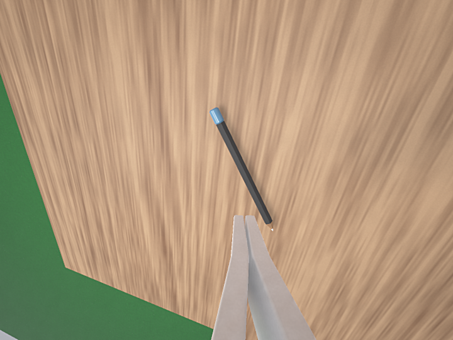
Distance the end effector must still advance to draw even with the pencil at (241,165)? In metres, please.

0.087 metres

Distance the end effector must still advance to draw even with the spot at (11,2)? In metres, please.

0.150 metres

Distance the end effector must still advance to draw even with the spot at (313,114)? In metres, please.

0.076 metres

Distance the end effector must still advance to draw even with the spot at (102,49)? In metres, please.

0.126 metres

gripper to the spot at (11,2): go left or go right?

left

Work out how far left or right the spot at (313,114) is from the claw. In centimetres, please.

5.6 centimetres right

